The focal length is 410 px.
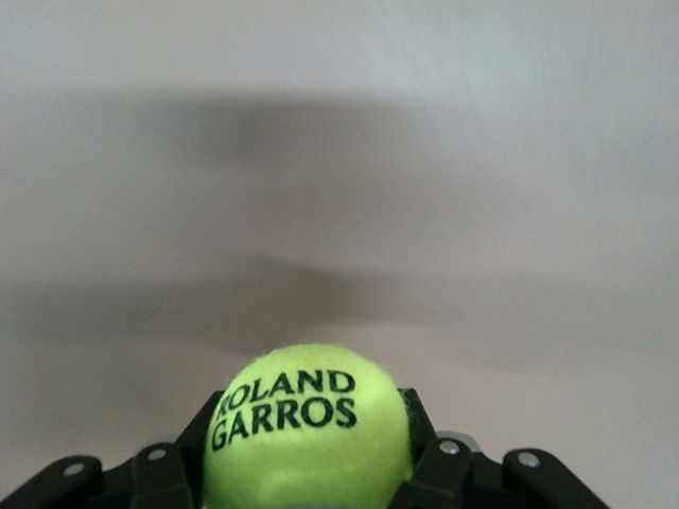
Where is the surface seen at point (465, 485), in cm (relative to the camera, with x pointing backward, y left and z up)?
(-9.6, -2.9, -5.4)

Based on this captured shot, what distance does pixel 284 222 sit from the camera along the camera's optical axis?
22.7 cm

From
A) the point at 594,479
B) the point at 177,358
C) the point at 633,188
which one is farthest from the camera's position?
the point at 594,479

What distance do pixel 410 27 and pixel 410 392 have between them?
16.2cm

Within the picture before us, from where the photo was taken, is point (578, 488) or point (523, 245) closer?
point (578, 488)

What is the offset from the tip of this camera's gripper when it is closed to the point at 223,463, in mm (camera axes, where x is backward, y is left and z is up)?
(59, 20, 6)

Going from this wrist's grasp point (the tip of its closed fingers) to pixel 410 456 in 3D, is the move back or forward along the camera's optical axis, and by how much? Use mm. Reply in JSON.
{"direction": "back", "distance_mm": 46}

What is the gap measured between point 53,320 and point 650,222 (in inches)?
13.99

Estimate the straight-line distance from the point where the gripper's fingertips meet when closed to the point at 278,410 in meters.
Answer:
0.061

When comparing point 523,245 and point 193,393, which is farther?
point 193,393

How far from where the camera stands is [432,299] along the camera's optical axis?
241 millimetres

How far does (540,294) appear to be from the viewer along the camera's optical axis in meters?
0.237

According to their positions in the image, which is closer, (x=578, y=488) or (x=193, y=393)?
(x=578, y=488)

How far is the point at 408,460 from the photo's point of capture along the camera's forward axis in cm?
11.6

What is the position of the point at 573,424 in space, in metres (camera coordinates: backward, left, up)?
(-0.270, -0.154, -0.112)

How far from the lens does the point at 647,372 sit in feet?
0.831

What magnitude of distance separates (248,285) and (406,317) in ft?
0.314

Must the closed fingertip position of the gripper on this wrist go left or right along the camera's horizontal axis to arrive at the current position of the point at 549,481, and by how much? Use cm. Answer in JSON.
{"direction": "right", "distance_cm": 5.9}

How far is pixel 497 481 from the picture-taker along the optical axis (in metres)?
0.104

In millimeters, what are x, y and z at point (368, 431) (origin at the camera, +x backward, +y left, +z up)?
(-110, -7, -47)

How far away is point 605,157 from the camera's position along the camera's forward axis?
20.8 centimetres

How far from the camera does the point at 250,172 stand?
0.218m

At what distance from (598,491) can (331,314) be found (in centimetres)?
23.7

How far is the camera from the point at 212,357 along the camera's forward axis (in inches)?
10.30

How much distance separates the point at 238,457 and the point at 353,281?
0.144m

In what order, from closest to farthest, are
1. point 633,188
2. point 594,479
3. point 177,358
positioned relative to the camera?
point 633,188
point 177,358
point 594,479

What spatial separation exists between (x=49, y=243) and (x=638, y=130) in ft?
1.067
